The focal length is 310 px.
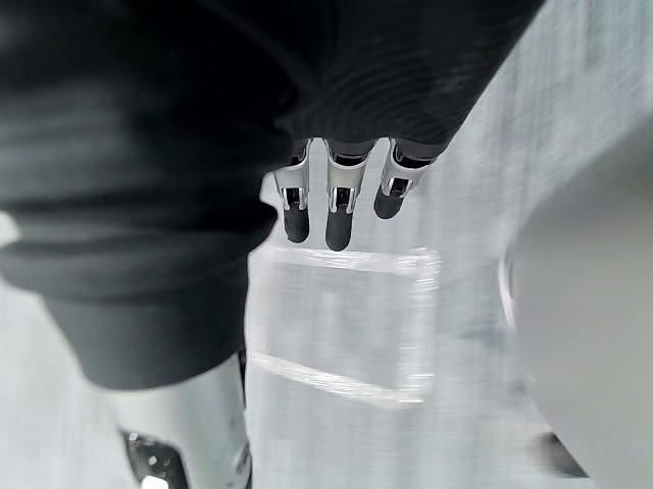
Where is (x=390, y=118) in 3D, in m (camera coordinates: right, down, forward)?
(0.018, -0.034, 0.076)

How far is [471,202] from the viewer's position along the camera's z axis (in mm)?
505

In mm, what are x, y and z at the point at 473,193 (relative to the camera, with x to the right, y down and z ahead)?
(254, -105, 504)

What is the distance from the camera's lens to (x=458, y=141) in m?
0.520

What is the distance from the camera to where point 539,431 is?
1.456ft

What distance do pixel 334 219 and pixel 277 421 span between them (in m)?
0.645

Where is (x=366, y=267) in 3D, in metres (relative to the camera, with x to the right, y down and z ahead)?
(0.092, 0.021, 0.591)

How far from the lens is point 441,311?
1.708ft

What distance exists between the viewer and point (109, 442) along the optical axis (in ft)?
3.380

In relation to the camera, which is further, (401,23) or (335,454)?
(335,454)

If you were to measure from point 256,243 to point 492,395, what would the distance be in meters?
0.547

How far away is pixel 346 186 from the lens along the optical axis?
141 millimetres

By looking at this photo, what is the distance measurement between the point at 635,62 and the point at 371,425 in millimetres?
693

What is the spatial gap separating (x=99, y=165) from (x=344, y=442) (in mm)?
671

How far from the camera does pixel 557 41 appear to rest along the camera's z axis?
1.498 ft

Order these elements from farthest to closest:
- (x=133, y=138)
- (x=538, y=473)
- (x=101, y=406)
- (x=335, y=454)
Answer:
(x=101, y=406)
(x=335, y=454)
(x=538, y=473)
(x=133, y=138)

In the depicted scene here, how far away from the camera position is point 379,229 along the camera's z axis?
0.583m

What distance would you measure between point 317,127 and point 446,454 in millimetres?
597

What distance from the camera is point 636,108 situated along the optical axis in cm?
40.7

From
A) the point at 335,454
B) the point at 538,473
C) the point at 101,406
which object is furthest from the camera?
the point at 101,406

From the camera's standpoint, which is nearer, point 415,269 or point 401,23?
point 401,23

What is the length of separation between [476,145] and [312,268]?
0.374 m

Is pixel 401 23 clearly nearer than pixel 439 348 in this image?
Yes
